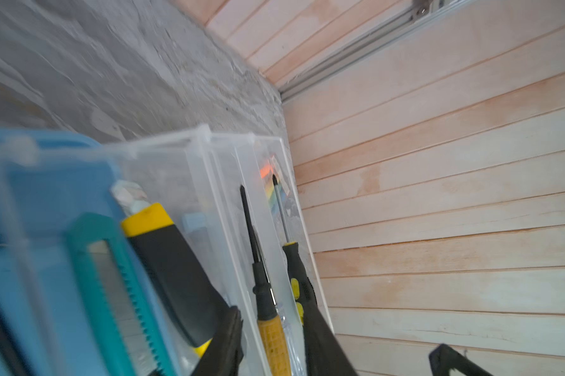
Q1. How far must the end effector move forward until its tips are level with the yellow-black utility knife seen at x=171, y=271? Reply in plain English.
A1. Measured along the approach axis, the fingertips are short of the yellow-black utility knife seen at x=171, y=271 by 5.0 cm.

Q2. Where's the yellow-black utility knife seen at x=171, y=271 relative to the claw, left or right? Reply in plain English.
A2. To line up with the yellow-black utility knife seen at x=171, y=271, the gripper must shift left.

